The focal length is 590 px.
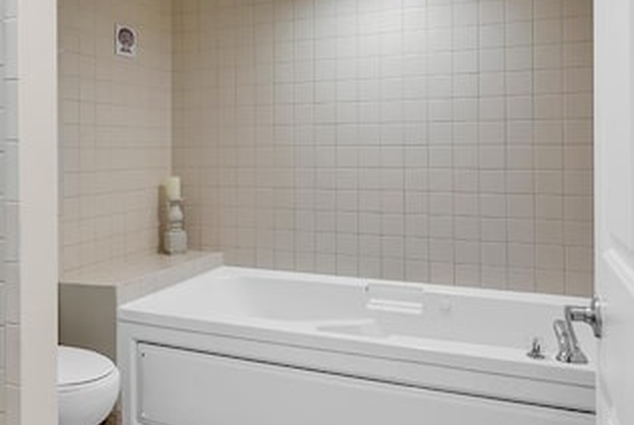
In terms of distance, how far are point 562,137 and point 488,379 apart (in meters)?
1.38

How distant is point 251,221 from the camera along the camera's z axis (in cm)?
361

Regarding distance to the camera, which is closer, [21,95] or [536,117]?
[21,95]

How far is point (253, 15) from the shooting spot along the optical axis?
3.49 metres

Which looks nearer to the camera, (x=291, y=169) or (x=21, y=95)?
(x=21, y=95)

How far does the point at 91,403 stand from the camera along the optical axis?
7.17ft

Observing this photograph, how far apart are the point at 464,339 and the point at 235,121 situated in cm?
177

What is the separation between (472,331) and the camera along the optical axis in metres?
3.13

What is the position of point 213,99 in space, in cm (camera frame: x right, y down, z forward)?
(-67, -73, 362)

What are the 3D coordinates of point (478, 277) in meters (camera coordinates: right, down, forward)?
(0.81, 0.32, 3.24)

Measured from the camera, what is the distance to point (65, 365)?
2.32m

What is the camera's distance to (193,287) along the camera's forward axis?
3208 millimetres

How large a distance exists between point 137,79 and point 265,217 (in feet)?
3.74

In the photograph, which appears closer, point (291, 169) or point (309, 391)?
point (309, 391)

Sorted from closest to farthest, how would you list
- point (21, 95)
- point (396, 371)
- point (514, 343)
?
point (21, 95), point (396, 371), point (514, 343)

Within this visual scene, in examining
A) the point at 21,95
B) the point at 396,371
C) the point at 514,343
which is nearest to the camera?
the point at 21,95

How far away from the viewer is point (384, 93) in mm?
3288

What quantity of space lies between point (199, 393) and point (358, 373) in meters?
0.72

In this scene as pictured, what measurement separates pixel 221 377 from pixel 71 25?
1.86 metres

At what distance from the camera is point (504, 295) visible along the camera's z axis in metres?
3.13

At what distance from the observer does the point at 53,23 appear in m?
1.61

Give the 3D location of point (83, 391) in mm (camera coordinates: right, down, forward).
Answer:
(-872, 658, 2157)

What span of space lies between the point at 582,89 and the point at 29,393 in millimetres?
2731
